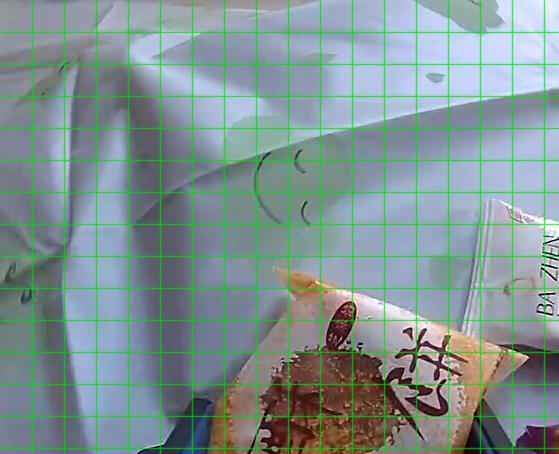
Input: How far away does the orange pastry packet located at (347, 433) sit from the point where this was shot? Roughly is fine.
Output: Around 9 centimetres.
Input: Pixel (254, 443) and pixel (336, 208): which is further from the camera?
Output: Pixel (336, 208).
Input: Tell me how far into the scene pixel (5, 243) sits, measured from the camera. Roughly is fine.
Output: Around 17 centimetres.
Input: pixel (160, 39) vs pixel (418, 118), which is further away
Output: Pixel (160, 39).
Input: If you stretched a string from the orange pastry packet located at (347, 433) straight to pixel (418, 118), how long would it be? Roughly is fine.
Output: Around 12 centimetres.
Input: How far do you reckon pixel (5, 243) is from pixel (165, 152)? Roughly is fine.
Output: Around 8 centimetres.
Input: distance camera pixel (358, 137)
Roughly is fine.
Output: Around 16 centimetres.
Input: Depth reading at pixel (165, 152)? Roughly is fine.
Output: Around 17 centimetres.
